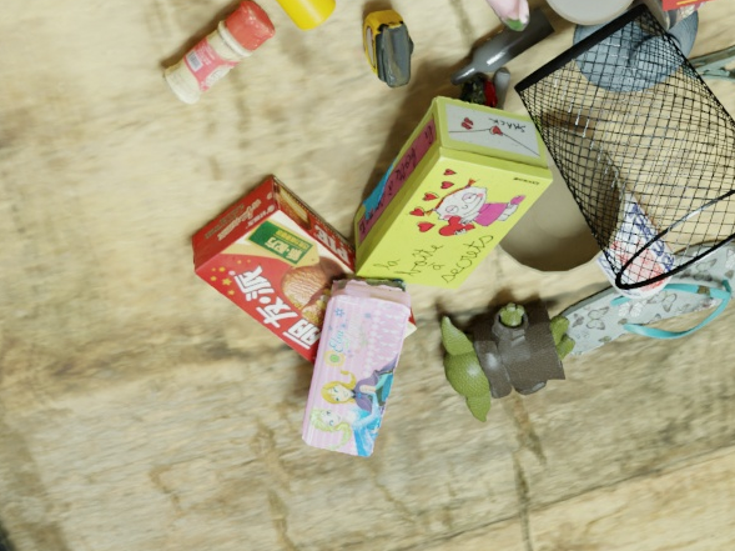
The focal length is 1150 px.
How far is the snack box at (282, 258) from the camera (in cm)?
120.5
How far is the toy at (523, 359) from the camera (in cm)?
132.2
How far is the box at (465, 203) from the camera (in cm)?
114.0
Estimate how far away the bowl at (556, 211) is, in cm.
119.7
